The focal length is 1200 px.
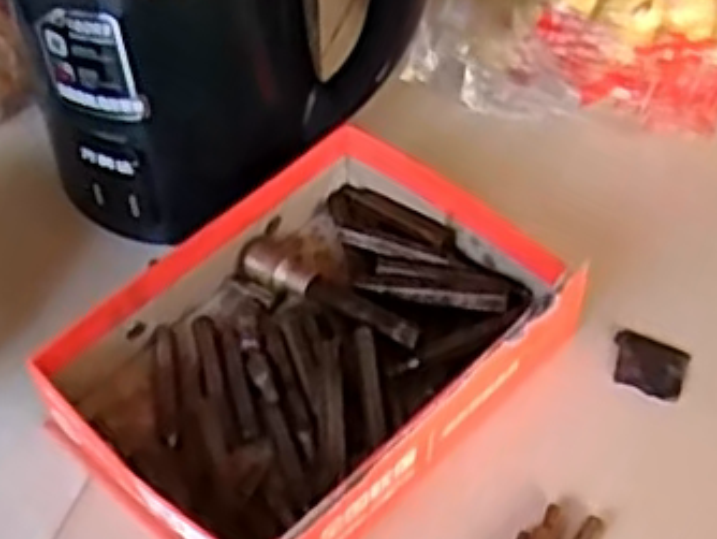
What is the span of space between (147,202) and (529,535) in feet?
0.824

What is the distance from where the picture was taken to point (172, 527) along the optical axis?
495 millimetres

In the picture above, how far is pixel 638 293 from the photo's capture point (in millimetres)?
601

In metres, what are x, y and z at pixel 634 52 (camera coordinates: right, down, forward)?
(0.135, -0.105, 0.604)

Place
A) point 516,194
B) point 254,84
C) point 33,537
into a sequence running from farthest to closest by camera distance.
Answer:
point 516,194, point 254,84, point 33,537

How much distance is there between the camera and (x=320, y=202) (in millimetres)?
625

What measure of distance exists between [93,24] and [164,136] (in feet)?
0.236

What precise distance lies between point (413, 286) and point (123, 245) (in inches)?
6.43

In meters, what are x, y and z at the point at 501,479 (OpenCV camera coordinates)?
(0.063, 0.093, 0.530)

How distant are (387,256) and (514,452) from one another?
116mm

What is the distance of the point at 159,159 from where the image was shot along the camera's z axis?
586 mm

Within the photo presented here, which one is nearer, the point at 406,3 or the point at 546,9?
the point at 406,3

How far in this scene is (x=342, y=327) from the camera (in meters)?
0.563

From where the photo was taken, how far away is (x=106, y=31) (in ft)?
1.725

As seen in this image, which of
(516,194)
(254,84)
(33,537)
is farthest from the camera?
(516,194)

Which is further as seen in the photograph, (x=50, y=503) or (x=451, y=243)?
(x=451, y=243)

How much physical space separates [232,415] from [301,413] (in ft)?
0.103

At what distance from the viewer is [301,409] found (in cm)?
54.6

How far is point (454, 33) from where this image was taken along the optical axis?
2.149 ft

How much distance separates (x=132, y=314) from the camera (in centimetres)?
55.7

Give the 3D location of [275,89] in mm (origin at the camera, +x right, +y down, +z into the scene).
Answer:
(-40, -87, 591)

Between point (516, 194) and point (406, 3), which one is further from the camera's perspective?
point (516, 194)

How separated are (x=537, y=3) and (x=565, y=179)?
9.2 centimetres
